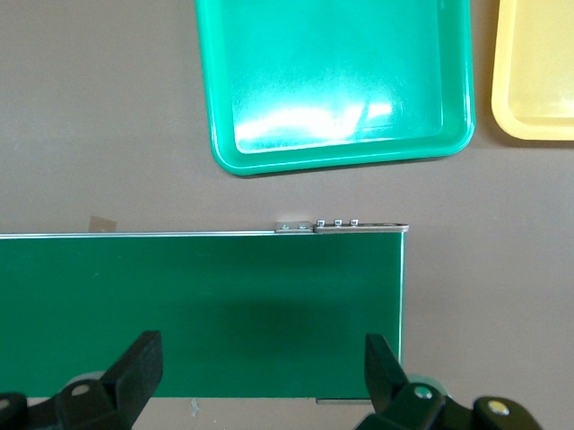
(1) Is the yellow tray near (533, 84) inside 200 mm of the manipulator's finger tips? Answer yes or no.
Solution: no
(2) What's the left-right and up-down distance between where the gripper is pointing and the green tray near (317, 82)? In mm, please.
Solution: Move the gripper 42 mm to the right and 172 mm up.
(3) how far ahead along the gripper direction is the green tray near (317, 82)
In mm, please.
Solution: 206 mm.
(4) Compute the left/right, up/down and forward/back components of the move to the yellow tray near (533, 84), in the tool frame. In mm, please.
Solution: The TCP reaches the yellow tray near (533, 84) after a tool-frame translation of 253 mm to the right, 168 mm up and 194 mm forward.
